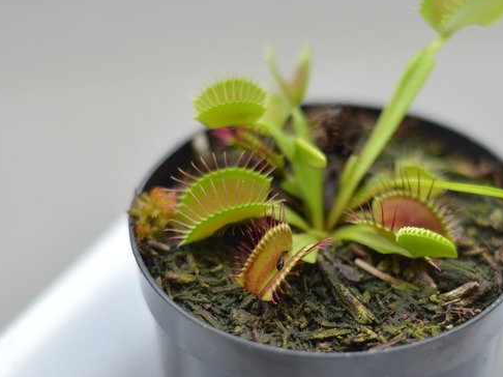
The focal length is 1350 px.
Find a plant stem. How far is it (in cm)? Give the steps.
Position in the image: (384, 126)
Opposite edges: (326, 224), (440, 37)
Size in the image = sqrt((440 - 326)^2 + (224 - 37)^2) = 219 px
True size: about 4.8 cm
Depth = focal length * true size / size in the image = 1350 * 4.8 / 219 = 29.6 cm
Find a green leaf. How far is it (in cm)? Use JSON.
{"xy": [465, 0], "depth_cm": 29.1}
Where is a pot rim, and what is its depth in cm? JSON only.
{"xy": [355, 353], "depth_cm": 25.4}
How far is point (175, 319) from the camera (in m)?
0.264
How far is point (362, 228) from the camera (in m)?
0.288
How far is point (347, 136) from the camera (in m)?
0.310
